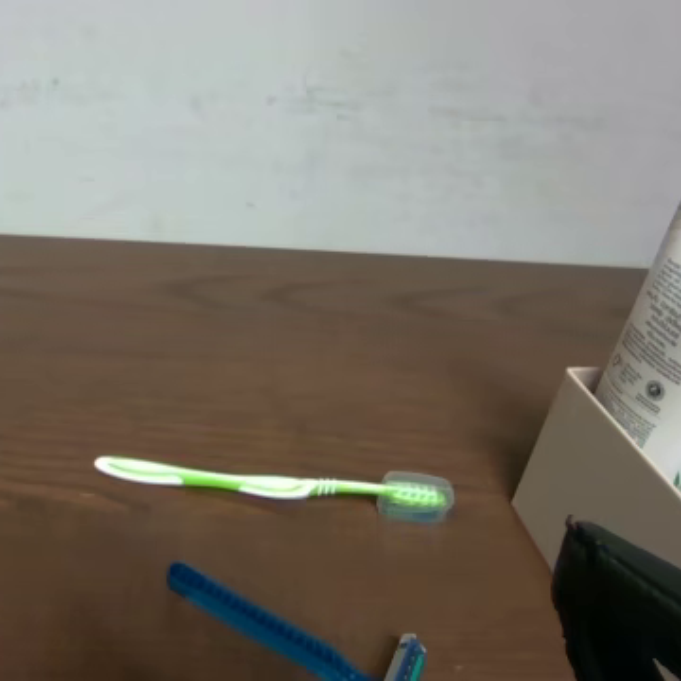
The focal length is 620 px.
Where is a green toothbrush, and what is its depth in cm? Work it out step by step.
Location: (417, 498)
Endpoints: (99, 457), (452, 502)
Size in pixels = √((452 − 99)² + (502 − 457)²) = 356 px
Actual size ≈ 19.3 cm
Depth = focal length × actual size / size in pixels = 620 × 19.3 / 356 = 33.6 cm
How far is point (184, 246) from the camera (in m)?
0.609
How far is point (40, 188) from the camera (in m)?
0.581
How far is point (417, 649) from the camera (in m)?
0.251
